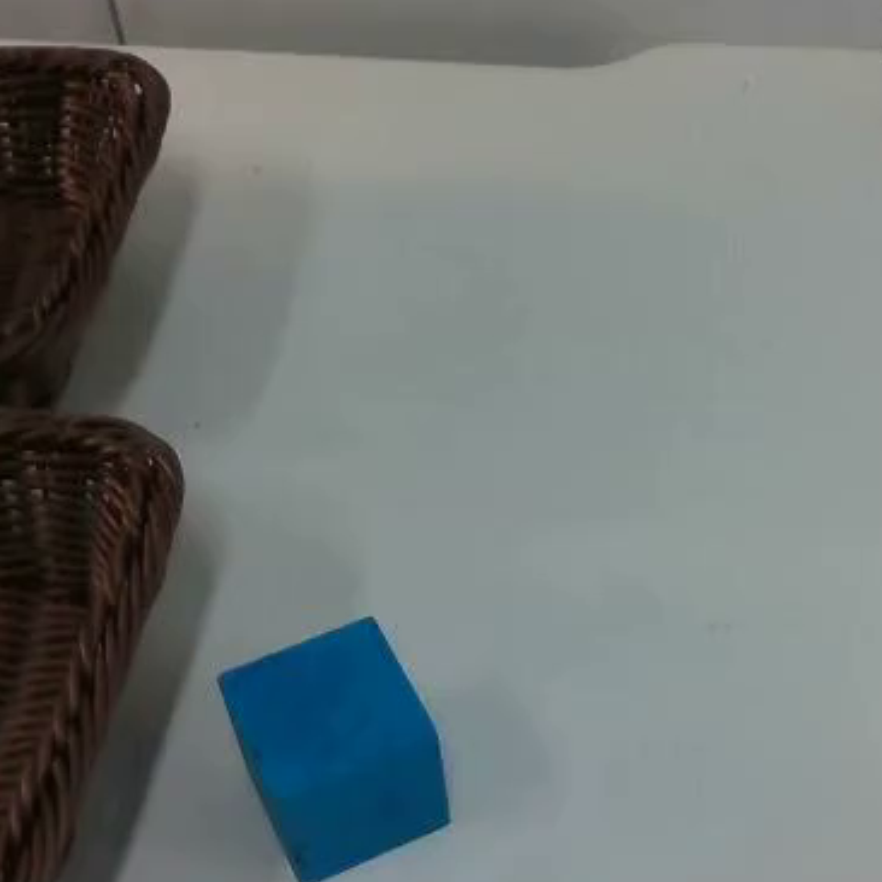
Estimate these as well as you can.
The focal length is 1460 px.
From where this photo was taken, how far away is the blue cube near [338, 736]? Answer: approx. 40.9 cm
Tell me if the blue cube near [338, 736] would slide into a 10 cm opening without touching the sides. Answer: yes
